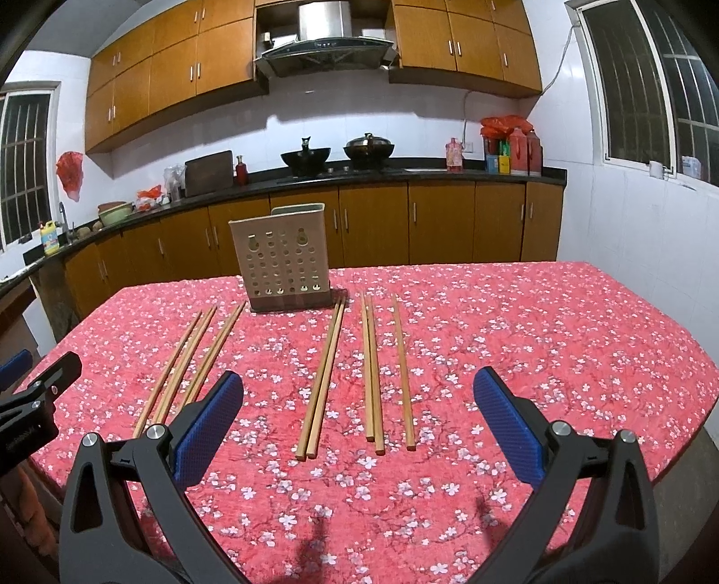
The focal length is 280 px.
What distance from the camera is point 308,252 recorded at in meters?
0.376

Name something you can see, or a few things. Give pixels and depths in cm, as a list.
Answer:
- holder (288, 260): 37.9 cm

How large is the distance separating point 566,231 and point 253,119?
7.913ft

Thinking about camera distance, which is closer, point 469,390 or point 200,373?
point 469,390

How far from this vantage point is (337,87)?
161.4 centimetres

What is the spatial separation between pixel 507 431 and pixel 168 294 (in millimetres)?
610

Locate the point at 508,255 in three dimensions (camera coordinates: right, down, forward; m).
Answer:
(0.998, -0.243, 1.648)

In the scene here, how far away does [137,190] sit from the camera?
1.737 meters

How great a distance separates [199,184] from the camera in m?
1.749

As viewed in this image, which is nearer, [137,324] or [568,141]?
[137,324]

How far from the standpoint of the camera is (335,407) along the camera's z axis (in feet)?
0.781

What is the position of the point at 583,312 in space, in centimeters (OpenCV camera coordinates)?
(36.2, 3.3, 33.8)

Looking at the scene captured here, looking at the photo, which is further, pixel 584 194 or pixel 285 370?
pixel 584 194

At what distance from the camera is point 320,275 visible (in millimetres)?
394

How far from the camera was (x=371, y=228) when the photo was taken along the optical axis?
1522 millimetres

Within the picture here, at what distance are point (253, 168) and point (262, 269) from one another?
5.905 feet

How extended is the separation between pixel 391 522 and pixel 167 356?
33.5 cm

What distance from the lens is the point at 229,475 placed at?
0.167 m
